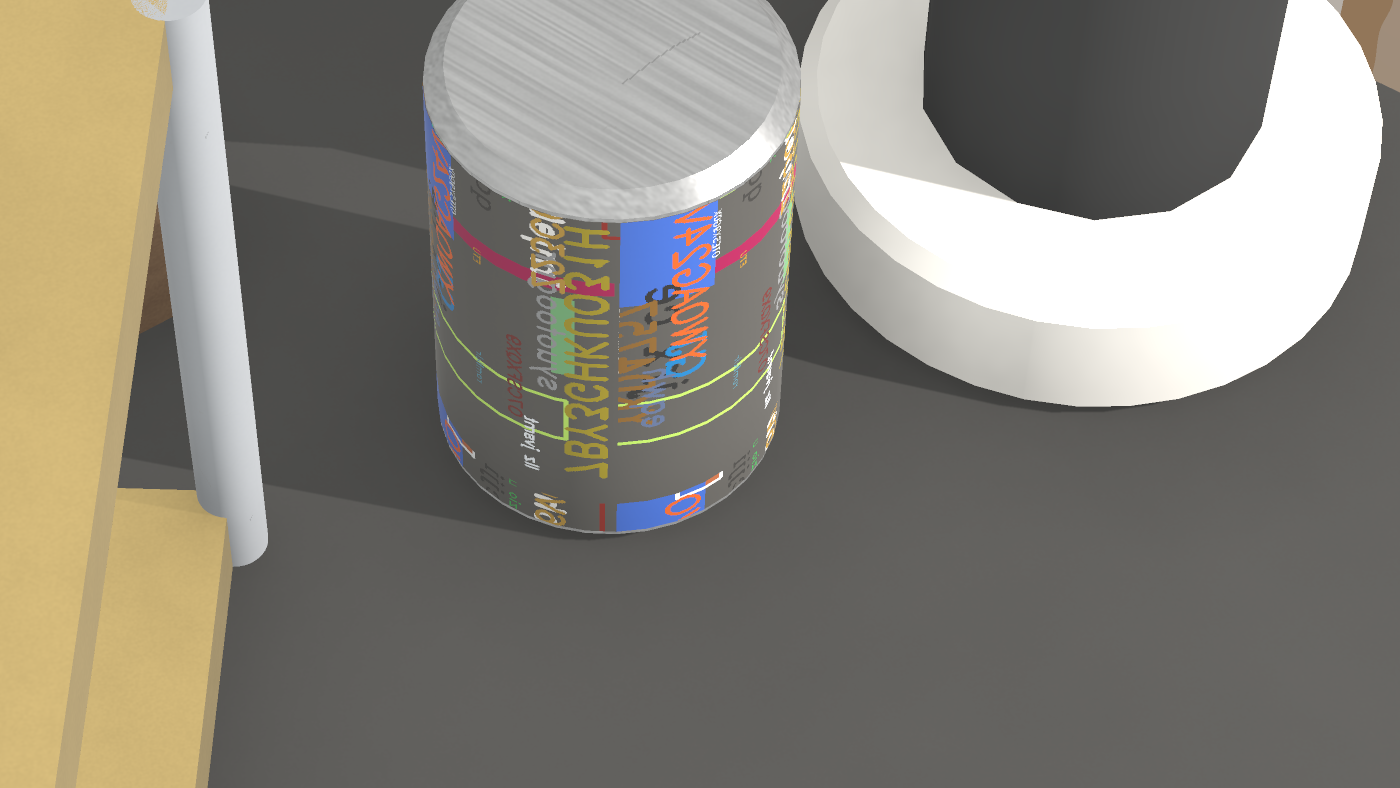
What depth would a depth sensor at the camera report for the point at 1012,327, in millimetres?
Looks like 807 millimetres.
how about the can at 610,249, is it farther than 420 millimetres from the camera
Return a boolean.
true
What is the distance between the camera and the point at 564,367, in millimetres?
Around 757 millimetres.
What's the length of the vector from the point at 564,367 to the can at 610,249, in millimetres?
approx 39 millimetres
the depth at the point at 1003,368, in millimetres?
819 millimetres, roughly.
What distance separates the point at 1141,146 from the camera, in millimetres?
Maybe 799 millimetres.
I'd like to know the distance between the point at 562,246 and the point at 625,556. I need it in millimetres.
That's roughly 98 millimetres.
Please compute the straight-line distance between the point at 1003,368 and the point at 1184,254. I need it in millimetres.
They're about 46 millimetres apart.
